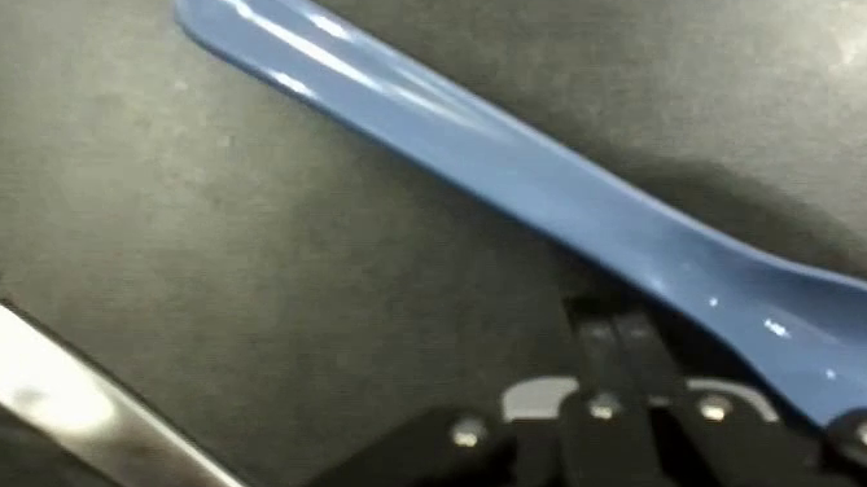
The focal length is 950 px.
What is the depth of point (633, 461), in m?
0.11
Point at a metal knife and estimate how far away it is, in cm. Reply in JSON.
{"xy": [96, 415], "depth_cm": 19.6}
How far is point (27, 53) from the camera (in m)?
0.20
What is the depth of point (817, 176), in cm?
17.2
